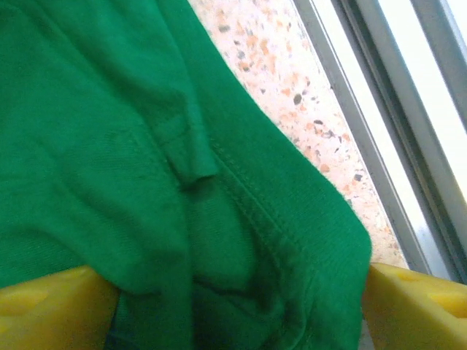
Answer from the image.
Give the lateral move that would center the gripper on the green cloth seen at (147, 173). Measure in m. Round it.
0.03 left
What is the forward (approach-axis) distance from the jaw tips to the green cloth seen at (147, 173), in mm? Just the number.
14
